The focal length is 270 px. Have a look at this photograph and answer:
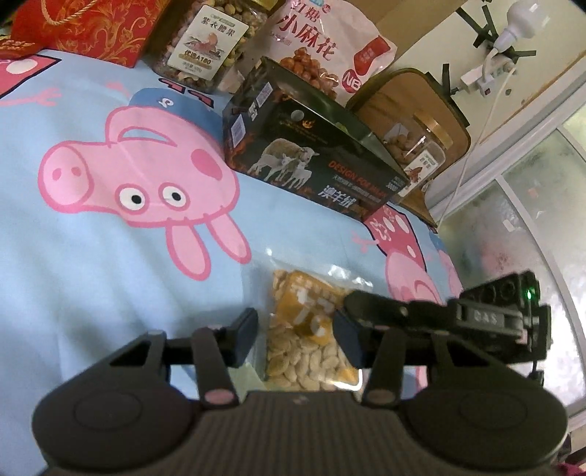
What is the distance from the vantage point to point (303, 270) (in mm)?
215

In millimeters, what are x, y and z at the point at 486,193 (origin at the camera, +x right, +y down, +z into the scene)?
(514, -160, 609)

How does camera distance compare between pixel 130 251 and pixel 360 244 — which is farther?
pixel 360 244

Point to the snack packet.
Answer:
(308,352)

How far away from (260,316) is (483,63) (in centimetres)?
61.7

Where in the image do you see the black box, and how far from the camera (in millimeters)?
(311, 161), 241 millimeters

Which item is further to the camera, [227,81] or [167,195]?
[227,81]

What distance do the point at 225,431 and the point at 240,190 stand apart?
7.66 inches

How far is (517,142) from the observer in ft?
1.738

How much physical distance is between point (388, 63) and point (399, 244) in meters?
0.324

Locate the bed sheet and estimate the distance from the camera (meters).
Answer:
(91, 275), 0.104 meters

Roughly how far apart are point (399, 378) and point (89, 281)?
0.443ft

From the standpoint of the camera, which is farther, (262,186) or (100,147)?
(262,186)

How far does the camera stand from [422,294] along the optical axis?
0.352 metres

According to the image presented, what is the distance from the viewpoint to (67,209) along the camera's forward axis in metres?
0.107

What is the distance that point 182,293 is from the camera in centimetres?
13.6

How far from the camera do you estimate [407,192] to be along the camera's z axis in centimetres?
47.1

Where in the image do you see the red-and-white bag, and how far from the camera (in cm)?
(315, 40), 29.5 cm

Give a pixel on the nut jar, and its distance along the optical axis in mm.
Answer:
(204,44), 227 mm

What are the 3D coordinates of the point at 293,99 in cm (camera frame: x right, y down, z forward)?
(-0.5, -11.6, 18.6)

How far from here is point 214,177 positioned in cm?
20.5

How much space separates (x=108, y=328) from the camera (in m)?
0.099
